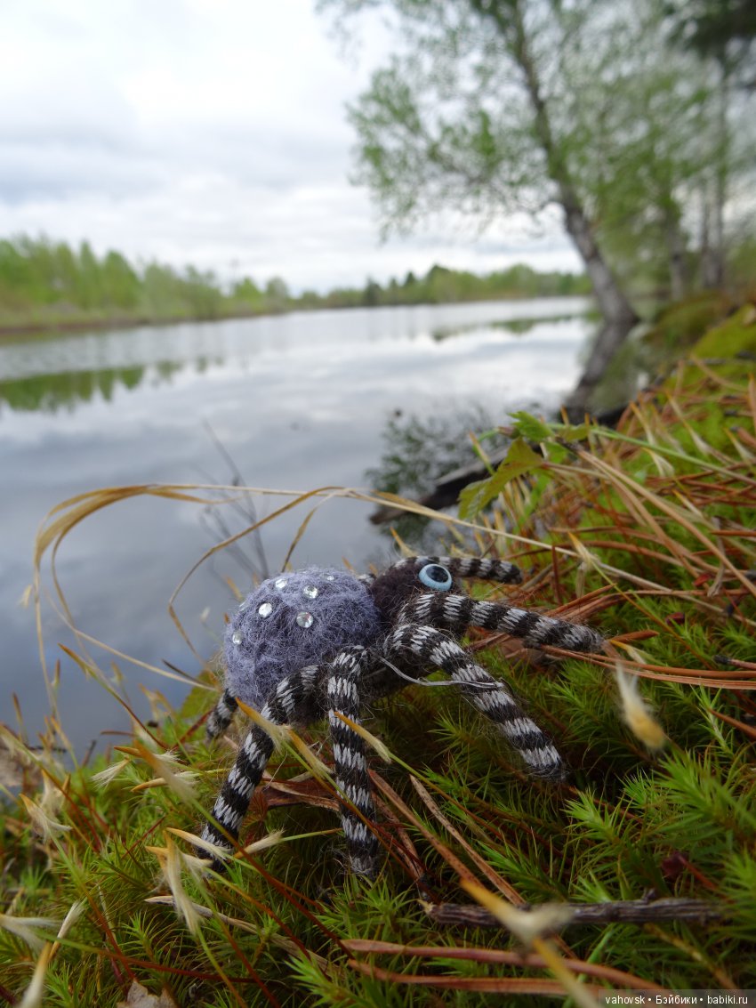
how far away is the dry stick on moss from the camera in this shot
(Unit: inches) 4.4 in
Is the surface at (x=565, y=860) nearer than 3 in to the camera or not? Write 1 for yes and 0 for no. 0
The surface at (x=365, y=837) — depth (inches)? 5.6 in
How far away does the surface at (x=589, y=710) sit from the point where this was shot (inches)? 6.3 in
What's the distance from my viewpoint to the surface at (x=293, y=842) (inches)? 6.3 in
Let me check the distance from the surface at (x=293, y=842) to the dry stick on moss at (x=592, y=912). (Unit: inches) 3.1 in
